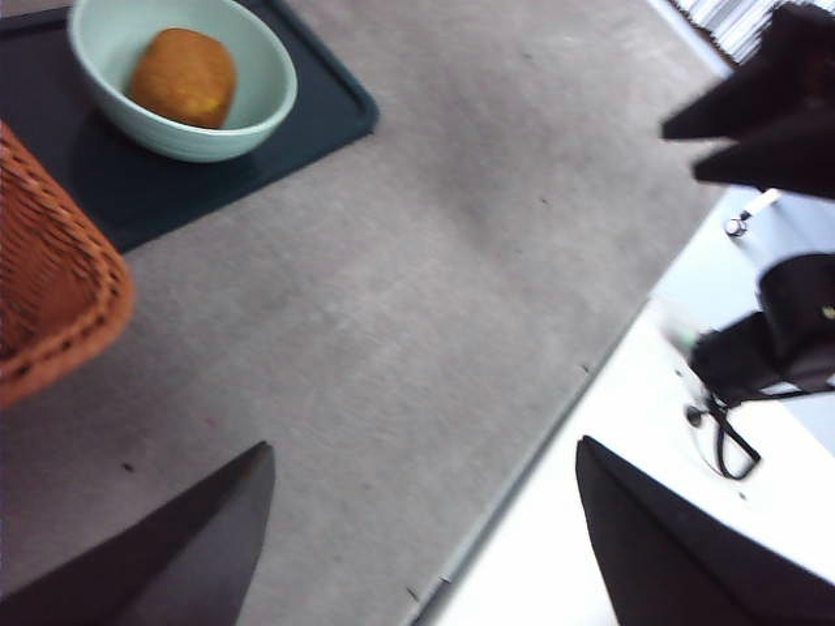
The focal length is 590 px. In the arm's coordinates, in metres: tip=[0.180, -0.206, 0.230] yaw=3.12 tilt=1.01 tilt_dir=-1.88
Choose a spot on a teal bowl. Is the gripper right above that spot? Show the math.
Teal bowl: at (268, 118)
Going straight down, the gripper lands at: (249, 602)
Offset right in the picture ≈ -0.041 m (measured parallel to the ground, though from here the point appears right of the landing spot)
Offset up in the picture ≈ 0.264 m
Picture right, in the arm's axes = (cos(yaw), sin(yaw)) = (cos(3.12), sin(3.12)) = (-1.000, 0.022)
Picture up, in the arm's axes = (-sin(yaw), cos(yaw)) = (-0.022, -1.000)
Move = offset right × picture right + offset up × picture up = -0.041 × (-1.000, 0.022) + 0.264 × (-0.022, -1.000) = (0.035, -0.265) m
New position = tip + move = (0.180, -0.206) + (0.035, -0.265) = (0.215, -0.471) m
Length of the move = √(0.035² + (-0.265)²) = 0.267 m
Lined up (within 0.02 m)? 0.267 ≥ 0.02, so no
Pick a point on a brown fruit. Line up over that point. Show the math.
Brown fruit: at (183, 78)
Going straight down, the gripper lands at: (249, 602)
Offset right in the picture ≈ -0.091 m
Offset up in the picture ≈ 0.264 m
Picture right, in the arm's axes = (cos(yaw), sin(yaw)) = (cos(3.12), sin(3.12)) = (-1.000, 0.022)
Picture up, in the arm's axes = (-sin(yaw), cos(yaw)) = (-0.022, -1.000)
Move = offset right × picture right + offset up × picture up = -0.091 × (-1.000, 0.022) + 0.264 × (-0.022, -1.000) = (0.085, -0.266) m
New position = tip + move = (0.180, -0.206) + (0.085, -0.266) = (0.265, -0.472) m
Length of the move = √(0.085² + (-0.266)²) = 0.279 m
Lined up before the move (within 0.02 m)? 0.279 ≥ 0.02, so no
